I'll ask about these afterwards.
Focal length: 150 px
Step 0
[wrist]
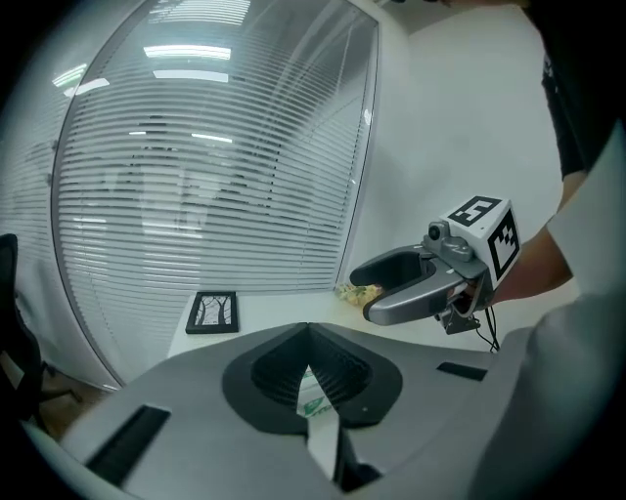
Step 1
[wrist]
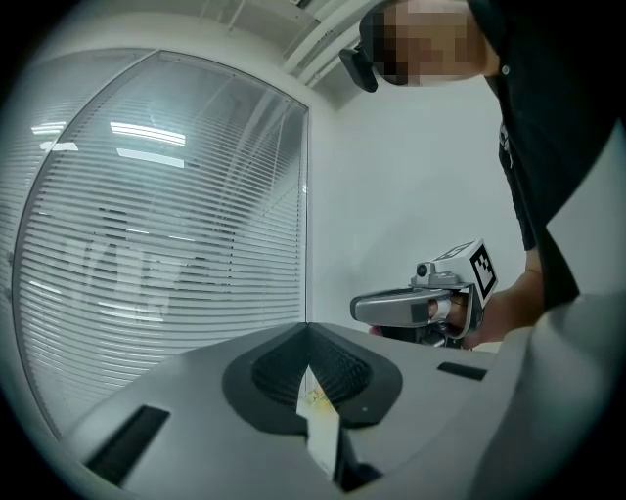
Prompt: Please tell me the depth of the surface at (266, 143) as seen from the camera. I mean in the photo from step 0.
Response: 36.8 cm

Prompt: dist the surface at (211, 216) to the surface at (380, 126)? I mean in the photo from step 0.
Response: 74.5 cm

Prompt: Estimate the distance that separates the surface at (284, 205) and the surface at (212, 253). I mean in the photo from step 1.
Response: 33.6 cm

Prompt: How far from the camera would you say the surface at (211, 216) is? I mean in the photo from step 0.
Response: 36.8 cm

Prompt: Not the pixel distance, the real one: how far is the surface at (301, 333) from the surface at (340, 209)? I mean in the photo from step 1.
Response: 76.2 cm

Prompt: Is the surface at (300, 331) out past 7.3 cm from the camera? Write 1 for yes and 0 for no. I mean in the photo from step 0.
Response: 1

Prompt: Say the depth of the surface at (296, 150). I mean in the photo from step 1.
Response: 68.1 cm

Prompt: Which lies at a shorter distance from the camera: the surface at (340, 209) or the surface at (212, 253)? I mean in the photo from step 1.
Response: the surface at (212, 253)

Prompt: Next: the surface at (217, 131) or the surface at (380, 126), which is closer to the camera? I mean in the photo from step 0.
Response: the surface at (217, 131)

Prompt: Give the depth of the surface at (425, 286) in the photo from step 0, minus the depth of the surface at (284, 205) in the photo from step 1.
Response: -48.4 cm

